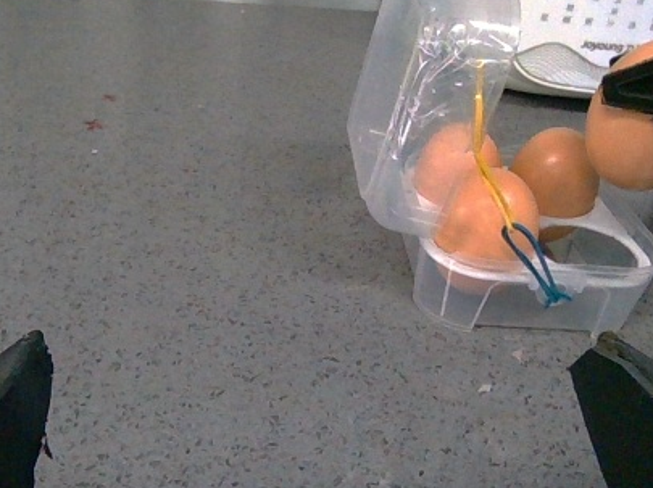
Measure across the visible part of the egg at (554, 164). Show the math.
Actual size: about 4.2 cm
Edges: (535, 136), (587, 212)
Size in the image = sqrt((587 - 535)^2 + (212 - 136)^2) = 92 px
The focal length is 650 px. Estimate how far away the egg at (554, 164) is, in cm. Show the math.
Depth = focal length * actual size / size in the image = 650 * 4.2 / 92 = 29.7 cm
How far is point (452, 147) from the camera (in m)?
0.24
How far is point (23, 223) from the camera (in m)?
0.33
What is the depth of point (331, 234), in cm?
33.1
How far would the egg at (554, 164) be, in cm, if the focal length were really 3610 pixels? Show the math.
Depth = focal length * actual size / size in the image = 3610 * 4.2 / 92 = 164.8 cm
